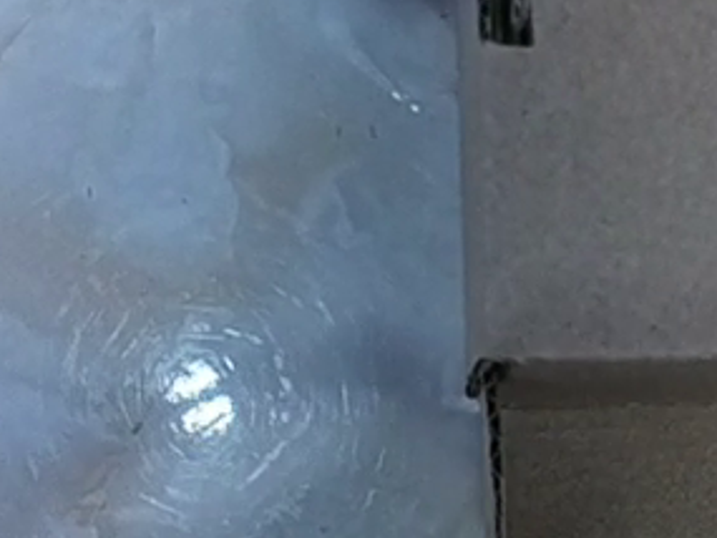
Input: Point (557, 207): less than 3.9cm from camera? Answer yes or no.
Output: No.
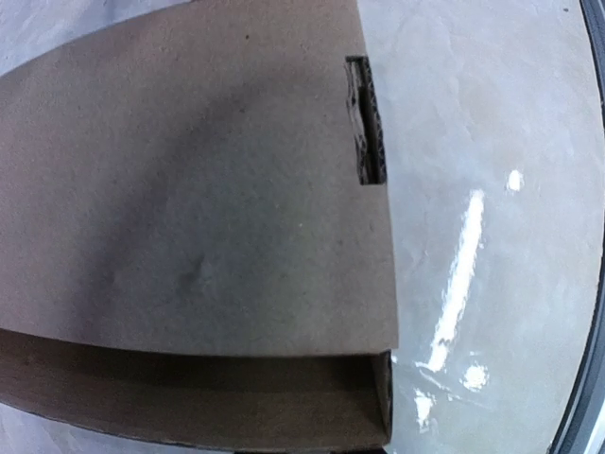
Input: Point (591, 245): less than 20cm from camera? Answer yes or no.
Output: Yes.
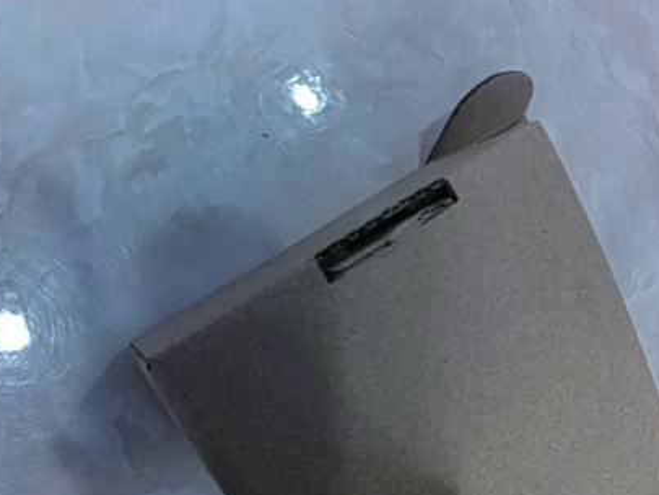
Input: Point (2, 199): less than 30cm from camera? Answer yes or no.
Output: Yes.
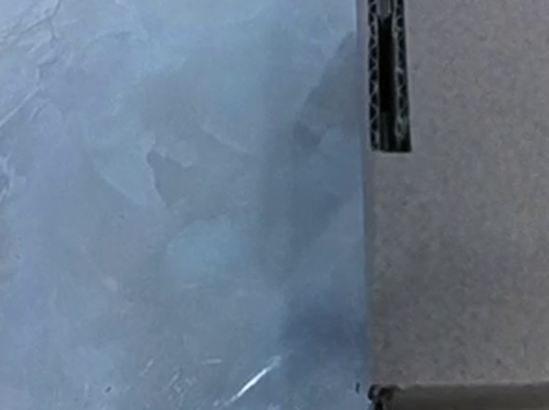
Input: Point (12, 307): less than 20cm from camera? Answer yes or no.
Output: Yes.
